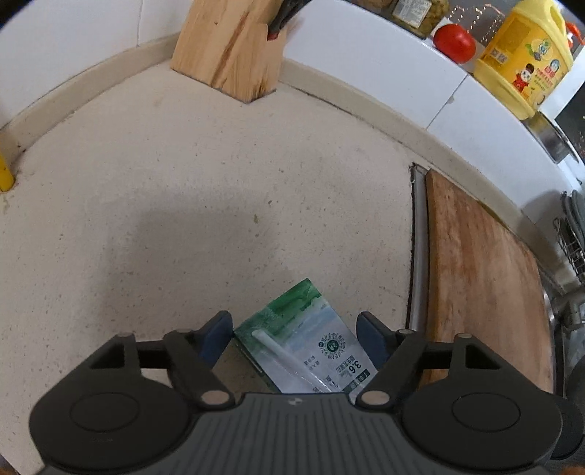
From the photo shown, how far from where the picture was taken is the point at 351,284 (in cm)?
23.0

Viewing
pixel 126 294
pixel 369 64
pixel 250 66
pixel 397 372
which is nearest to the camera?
pixel 397 372

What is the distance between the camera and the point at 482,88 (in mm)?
286

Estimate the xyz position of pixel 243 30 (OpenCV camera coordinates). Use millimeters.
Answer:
(-60, -259, 241)

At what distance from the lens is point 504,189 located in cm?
39.1

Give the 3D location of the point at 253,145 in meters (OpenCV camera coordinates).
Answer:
(-0.044, -0.113, 0.281)

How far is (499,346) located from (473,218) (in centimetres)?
18.2

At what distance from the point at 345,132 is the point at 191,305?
308mm

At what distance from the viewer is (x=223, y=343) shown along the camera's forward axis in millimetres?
125

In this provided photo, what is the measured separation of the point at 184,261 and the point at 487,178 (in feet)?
1.621

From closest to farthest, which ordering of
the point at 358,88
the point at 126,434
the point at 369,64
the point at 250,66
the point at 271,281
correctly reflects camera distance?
the point at 126,434
the point at 271,281
the point at 250,66
the point at 369,64
the point at 358,88

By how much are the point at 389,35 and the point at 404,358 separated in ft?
1.363

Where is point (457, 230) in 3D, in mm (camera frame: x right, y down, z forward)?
(198, -23, 291)

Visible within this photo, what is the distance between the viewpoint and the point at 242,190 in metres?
0.244

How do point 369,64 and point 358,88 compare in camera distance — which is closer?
point 369,64

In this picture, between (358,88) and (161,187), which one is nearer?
(161,187)

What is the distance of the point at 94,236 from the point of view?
0.173m

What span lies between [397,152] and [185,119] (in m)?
0.304

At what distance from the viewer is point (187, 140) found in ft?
0.836

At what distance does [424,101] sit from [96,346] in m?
0.492

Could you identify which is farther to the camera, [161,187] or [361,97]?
[361,97]

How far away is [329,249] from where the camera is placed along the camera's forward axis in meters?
0.241

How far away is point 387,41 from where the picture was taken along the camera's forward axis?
295 mm
